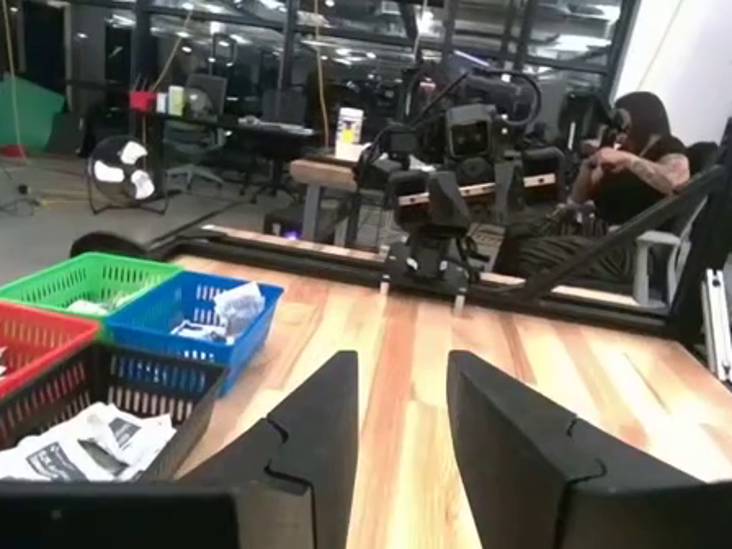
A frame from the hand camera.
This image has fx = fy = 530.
* **the spot at pixel (128, 191) camera range:** 4.04m
* **the spot at pixel (142, 154) camera range:** 4.00m
* **the spot at pixel (401, 487) camera range:** 0.37m
* **the spot at pixel (237, 386) camera range:** 0.46m
* **the spot at pixel (706, 92) camera range:** 3.72m
* **the spot at pixel (481, 15) camera range:** 4.36m
* **the spot at pixel (175, 312) depth:** 0.53m
* **the spot at pixel (481, 15) / the spot at pixel (142, 154) distance:** 2.92m
